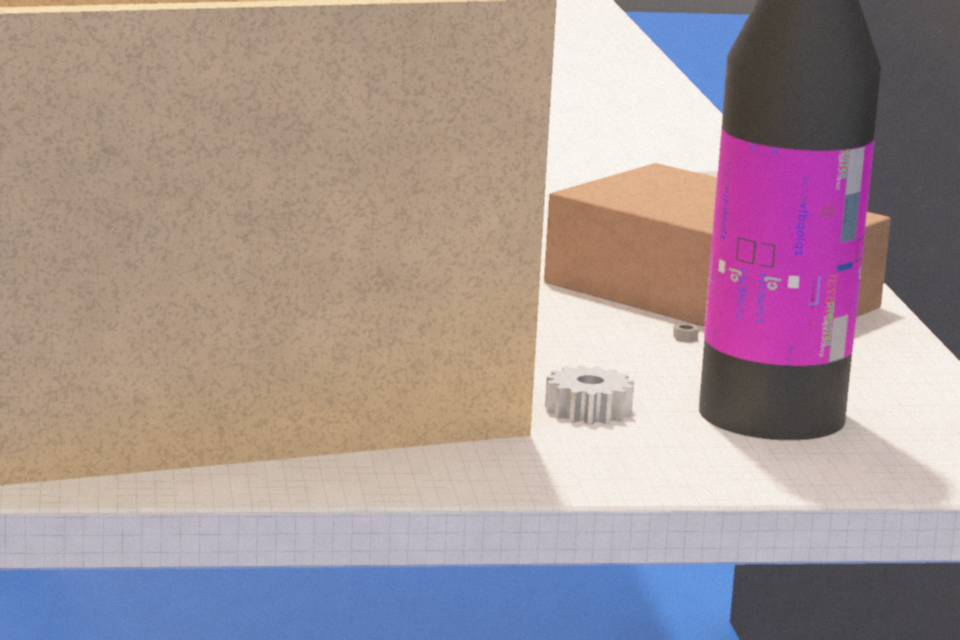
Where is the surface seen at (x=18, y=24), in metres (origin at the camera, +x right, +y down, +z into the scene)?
(-0.201, -0.129, 1.127)

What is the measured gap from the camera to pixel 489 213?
1241 millimetres

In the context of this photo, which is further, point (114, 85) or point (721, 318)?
point (721, 318)

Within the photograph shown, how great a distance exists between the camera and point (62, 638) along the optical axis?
8.839 ft

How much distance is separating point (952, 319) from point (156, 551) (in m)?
1.060

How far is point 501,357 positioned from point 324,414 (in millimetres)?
93

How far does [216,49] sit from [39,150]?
9.1 centimetres

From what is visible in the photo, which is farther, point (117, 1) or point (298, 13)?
point (117, 1)

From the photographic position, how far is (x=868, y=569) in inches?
91.07

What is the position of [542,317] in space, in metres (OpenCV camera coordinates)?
(0.036, -0.001, 1.473)

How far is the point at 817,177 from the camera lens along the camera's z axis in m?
1.258

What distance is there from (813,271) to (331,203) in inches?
9.62

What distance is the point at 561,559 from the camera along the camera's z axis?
47.49 inches

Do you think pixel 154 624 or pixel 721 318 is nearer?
pixel 721 318

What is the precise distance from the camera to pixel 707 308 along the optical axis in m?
1.315

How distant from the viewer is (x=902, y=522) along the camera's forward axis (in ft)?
4.018

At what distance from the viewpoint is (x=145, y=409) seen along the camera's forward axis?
120.5 cm

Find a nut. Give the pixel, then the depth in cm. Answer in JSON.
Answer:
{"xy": [685, 332], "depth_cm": 144.1}
